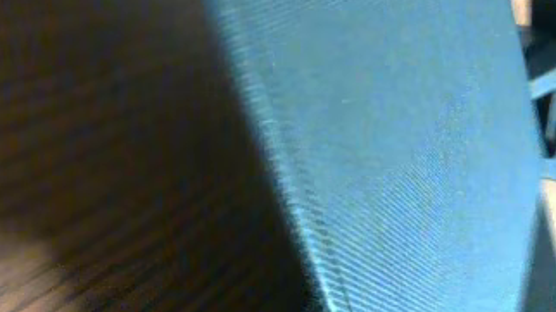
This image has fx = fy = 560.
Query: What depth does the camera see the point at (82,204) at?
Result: about 14.8cm
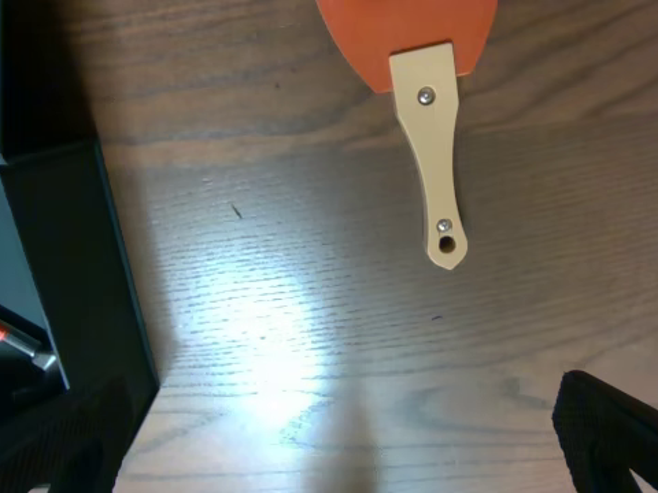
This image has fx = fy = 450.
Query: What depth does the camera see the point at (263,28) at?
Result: about 24.0cm
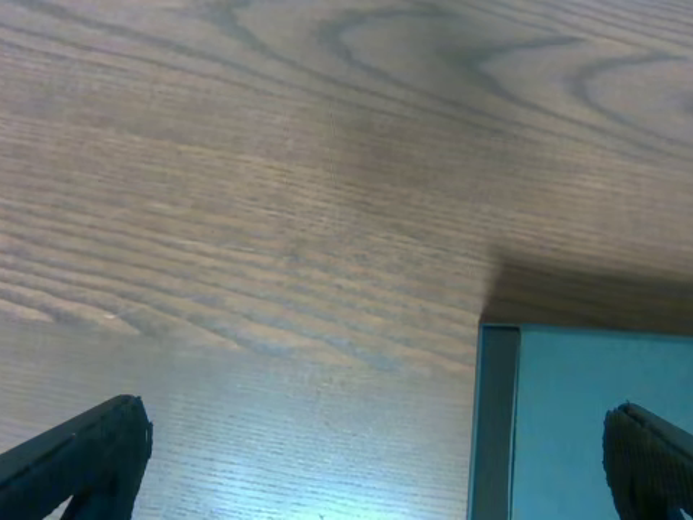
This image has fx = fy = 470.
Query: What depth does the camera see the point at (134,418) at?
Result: about 9.5cm
